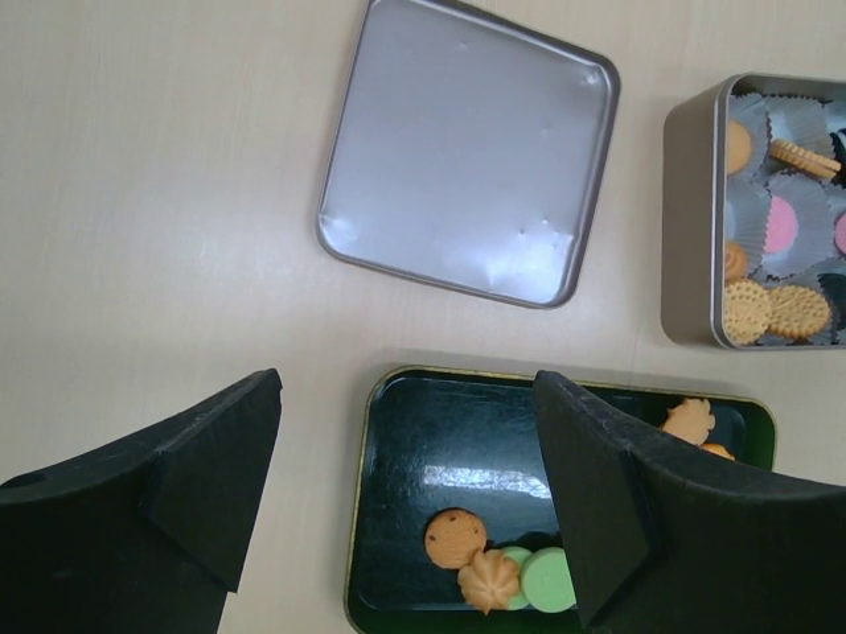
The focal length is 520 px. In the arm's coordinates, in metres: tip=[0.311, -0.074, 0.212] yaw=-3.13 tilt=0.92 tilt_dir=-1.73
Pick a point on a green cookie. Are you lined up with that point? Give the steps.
Green cookie: pixel (545, 573)
Going straight down, the gripper lands at: (356, 354)
Gap right in the picture: about 0.126 m
Gap up in the picture: about -0.153 m
Picture right, in the arm's axes = (cos(yaw), sin(yaw)) = (cos(-3.13), sin(-3.13)) = (-1.000, -0.012)
Picture up, in the arm's axes = (-sin(yaw), cos(yaw)) = (0.012, -1.000)
Move = gap right * picture right + gap up * picture up = 0.126 * (-1.000, -0.012) + (-0.153) * (0.012, -1.000) = (-0.128, 0.151) m
Target = tip + move = (0.311, -0.074) + (-0.128, 0.151) = (0.183, 0.077) m
Length of the move = sqrt((-0.128)^2 + 0.151^2) = 0.198 m
Lined up (within 0.02 m)? 0.198 >= 0.02, so no
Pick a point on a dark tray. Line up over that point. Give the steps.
Dark tray: pixel (451, 436)
Going straight down, the gripper lands at: (356, 354)
Gap right in the picture: about 0.064 m
Gap up in the picture: about -0.059 m
Picture right, in the arm's axes = (cos(yaw), sin(yaw)) = (cos(-3.13), sin(-3.13)) = (-1.000, -0.012)
Picture up, in the arm's axes = (-sin(yaw), cos(yaw)) = (0.012, -1.000)
Move = gap right * picture right + gap up * picture up = 0.064 * (-1.000, -0.012) + (-0.059) * (0.012, -1.000) = (-0.065, 0.058) m
Target = tip + move = (0.311, -0.074) + (-0.065, 0.058) = (0.246, -0.016) m
Length of the move = sqrt((-0.065)^2 + 0.058^2) = 0.087 m
Lined up already (within 0.02 m)? 0.087 >= 0.02, so no
